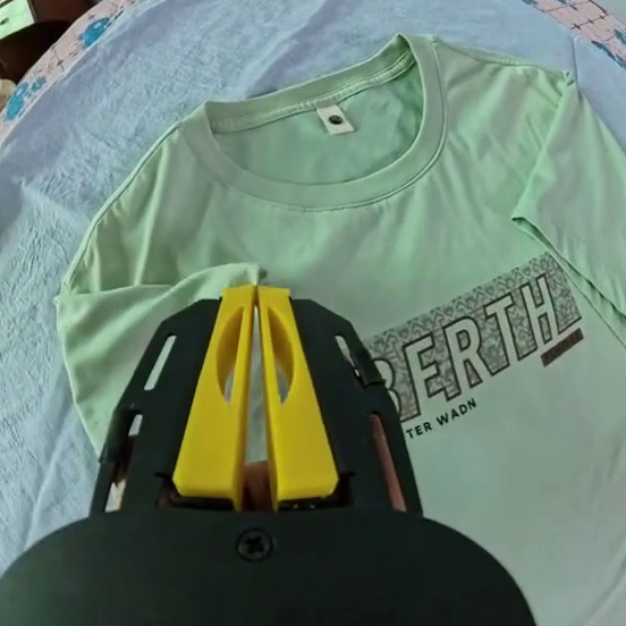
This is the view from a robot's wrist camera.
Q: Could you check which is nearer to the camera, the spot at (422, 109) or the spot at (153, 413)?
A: the spot at (153, 413)
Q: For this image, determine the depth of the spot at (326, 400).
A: ~78 millimetres
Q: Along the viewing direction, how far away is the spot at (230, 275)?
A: ~190 millimetres
